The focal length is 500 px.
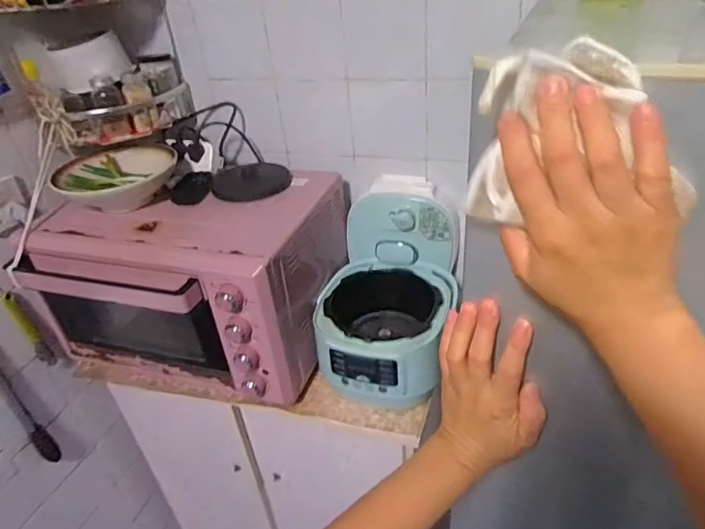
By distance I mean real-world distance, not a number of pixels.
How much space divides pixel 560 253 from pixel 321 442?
35.07 inches

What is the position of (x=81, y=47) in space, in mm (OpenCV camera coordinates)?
(-492, -394, 921)

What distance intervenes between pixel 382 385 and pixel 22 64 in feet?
2.747

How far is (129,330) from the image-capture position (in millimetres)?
1260

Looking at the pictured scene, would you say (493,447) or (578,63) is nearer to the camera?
(578,63)

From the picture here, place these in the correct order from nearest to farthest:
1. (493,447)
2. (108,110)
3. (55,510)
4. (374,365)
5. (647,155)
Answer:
(647,155)
(493,447)
(374,365)
(108,110)
(55,510)

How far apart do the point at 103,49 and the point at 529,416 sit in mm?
961

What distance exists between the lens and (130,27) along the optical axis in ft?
3.091

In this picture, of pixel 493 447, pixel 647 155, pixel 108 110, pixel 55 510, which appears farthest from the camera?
pixel 55 510

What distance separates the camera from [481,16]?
794mm

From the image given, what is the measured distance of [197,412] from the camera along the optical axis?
1.208 metres

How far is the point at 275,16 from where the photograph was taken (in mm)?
912

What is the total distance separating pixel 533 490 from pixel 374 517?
0.738 meters

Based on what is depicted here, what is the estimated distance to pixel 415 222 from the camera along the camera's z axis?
38.06 inches

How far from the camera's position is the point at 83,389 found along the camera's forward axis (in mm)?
1113

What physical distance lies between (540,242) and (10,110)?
967mm

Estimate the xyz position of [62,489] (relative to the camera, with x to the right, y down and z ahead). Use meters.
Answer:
(-0.643, 0.499, 1.126)

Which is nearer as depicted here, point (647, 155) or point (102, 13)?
point (647, 155)

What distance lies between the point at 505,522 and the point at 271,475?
503 mm

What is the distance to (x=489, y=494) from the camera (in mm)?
1037

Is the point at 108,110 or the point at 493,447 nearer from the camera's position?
the point at 493,447

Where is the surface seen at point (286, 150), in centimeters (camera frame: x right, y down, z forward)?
(-13.5, -23.5, 103.8)

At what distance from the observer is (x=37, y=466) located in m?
1.048
